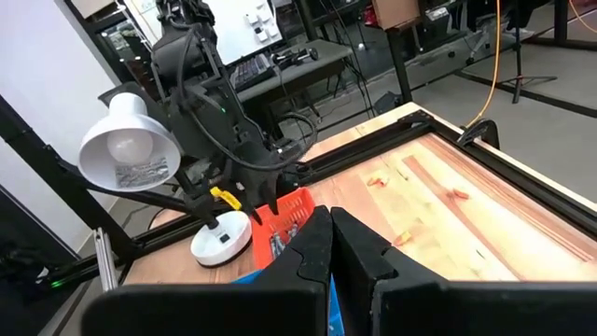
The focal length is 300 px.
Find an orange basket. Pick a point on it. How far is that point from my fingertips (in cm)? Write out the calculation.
Where the fingertips would meet: pixel (333, 219), depth ≈ 10.9 cm
Orange basket: pixel (295, 204), depth ≈ 55.4 cm
Ahead = object depth - fingertip depth = 55.4 - 10.9 = 44.5 cm
Right of the fingertips ≈ -2.7 cm
Down from the fingertips ≈ 4.9 cm
Total distance = sqrt(ahead^2 + right^2 + down^2) = sqrt(44.5^2 + (-2.7)^2 + 4.9^2) = 44.9 cm
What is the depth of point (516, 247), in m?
0.364
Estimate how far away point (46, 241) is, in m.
2.122
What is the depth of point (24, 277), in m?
0.675
